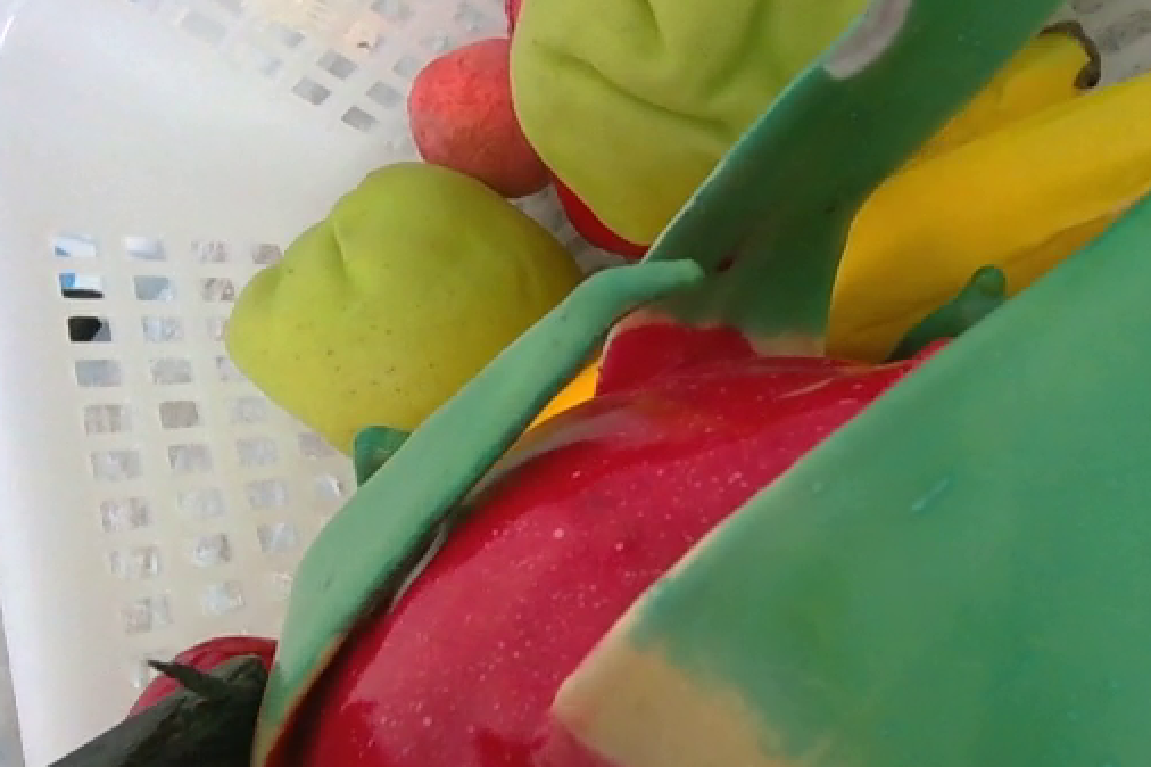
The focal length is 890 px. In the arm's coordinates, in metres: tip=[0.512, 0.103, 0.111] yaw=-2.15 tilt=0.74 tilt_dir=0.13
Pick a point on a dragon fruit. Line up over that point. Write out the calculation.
Dragon fruit: at (576, 743)
Going straight down, the gripper lands at: (694, 704)
Error right in the picture ≈ 0.009 m, after correcting for the viewing angle (in raw pixels, the point is left of the landing spot)
Error up in the picture ≈ 0.006 m, after correcting for the viewing angle (in raw pixels, the point is below the landing spot)
Picture right, in the arm's axes = (cos(yaw), sin(yaw)) = (cos(-2.15), sin(-2.15)) = (-0.547, -0.837)
Picture up, in the arm's axes = (-sin(yaw), cos(yaw)) = (0.837, -0.547)
Move = error right × picture right + error up × picture up = 0.009 × (-0.547, -0.837) + 0.006 × (0.837, -0.547) = (0.000, -0.011) m
Goal = tip + move = (0.512, 0.103) + (0.000, -0.011) = (0.512, 0.092) m
Distance to move = √(0.000² + (-0.011)²) = 0.011 m
Already lined up (within 0.02 m)? 0.011 < 0.02, so yes
